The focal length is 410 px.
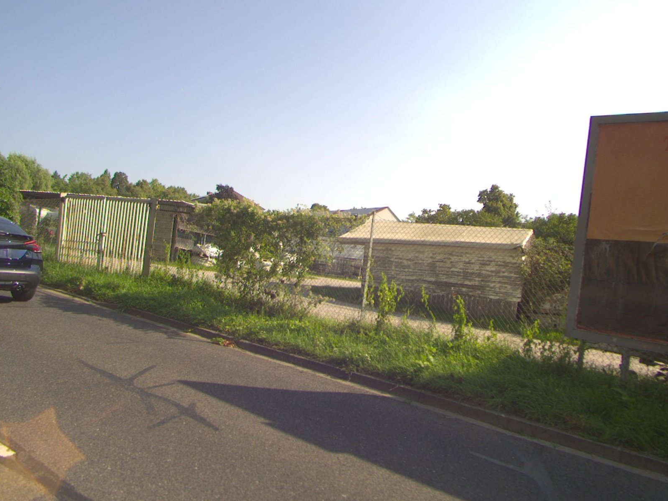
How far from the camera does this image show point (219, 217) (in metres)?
8.42

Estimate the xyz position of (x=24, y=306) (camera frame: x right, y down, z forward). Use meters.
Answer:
(-5.55, 0.97, 7.54)

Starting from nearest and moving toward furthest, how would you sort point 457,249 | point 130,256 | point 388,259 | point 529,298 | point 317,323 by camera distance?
point 317,323 → point 130,256 → point 529,298 → point 457,249 → point 388,259

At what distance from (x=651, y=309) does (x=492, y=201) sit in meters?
77.1

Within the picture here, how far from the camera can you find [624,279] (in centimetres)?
493

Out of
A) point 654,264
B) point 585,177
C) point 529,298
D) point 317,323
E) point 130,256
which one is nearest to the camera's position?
point 654,264

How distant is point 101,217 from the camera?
1131cm

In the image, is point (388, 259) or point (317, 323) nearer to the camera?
point (317, 323)

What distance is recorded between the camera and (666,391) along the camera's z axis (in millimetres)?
4654

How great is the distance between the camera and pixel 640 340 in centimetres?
480

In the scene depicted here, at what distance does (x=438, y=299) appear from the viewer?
41.7 ft

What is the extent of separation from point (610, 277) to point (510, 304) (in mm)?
7017

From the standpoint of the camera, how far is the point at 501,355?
5.50m

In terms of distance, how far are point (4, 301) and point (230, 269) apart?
3976 millimetres

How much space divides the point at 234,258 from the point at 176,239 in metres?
11.8

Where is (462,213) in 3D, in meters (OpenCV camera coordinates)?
(17.36, -4.84, 55.11)

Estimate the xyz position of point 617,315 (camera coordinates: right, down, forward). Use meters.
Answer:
(3.46, 0.76, 4.91)

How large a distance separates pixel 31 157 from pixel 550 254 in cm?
7409

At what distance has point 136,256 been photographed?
10.4 metres

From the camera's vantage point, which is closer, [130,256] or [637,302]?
[637,302]

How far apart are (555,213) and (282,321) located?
13991 millimetres

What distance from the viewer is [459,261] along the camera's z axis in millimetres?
12490

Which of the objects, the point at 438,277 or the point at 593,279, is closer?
the point at 593,279
